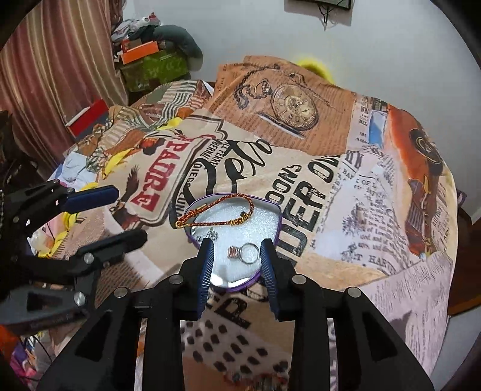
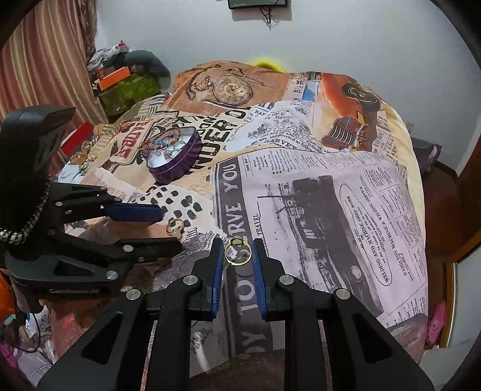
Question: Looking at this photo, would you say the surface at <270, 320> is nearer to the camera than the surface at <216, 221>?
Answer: yes

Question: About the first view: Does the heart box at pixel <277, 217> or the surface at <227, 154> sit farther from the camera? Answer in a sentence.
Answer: Depth comparison of the heart box at pixel <277, 217> and the surface at <227, 154>: the farther is the surface at <227, 154>.

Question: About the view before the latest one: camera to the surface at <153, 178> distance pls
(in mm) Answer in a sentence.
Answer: The distance between the lens and the surface at <153, 178> is 239 mm.

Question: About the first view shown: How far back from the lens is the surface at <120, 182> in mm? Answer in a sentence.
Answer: The photo places the surface at <120, 182> at a depth of 261 mm.

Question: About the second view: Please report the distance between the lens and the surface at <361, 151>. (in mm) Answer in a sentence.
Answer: The distance from the camera to the surface at <361, 151> is 255 mm.

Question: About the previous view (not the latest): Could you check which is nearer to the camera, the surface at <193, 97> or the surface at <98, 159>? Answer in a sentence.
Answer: Out of the surface at <193, 97> and the surface at <98, 159>, closest to the camera is the surface at <98, 159>.

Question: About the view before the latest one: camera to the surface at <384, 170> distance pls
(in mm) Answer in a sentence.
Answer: From where the picture was taken, the surface at <384, 170> is about 242 mm away.

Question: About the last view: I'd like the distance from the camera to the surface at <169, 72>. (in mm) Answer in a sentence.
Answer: Looking through the camera, the surface at <169, 72> is about 1347 mm away.

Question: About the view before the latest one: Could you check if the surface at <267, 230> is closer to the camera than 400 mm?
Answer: yes

